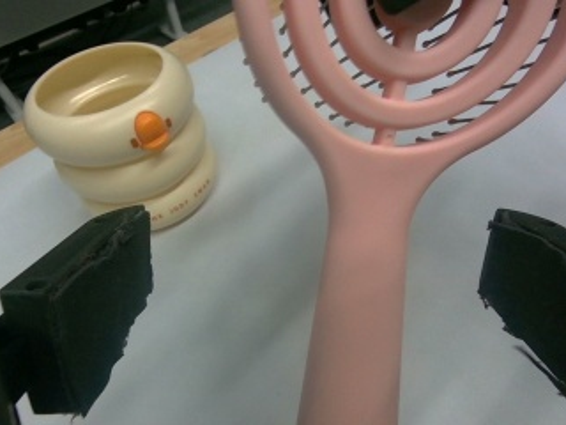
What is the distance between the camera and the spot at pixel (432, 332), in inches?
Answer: 8.5 inches
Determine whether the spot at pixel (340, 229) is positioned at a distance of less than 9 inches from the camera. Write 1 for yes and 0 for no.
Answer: 1
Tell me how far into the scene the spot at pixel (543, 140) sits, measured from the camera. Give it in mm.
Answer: 299 millimetres
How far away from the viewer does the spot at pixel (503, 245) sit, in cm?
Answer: 8.3 centimetres
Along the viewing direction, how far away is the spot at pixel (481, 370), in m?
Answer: 0.200 metres
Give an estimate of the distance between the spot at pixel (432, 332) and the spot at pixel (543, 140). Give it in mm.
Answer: 192 millimetres
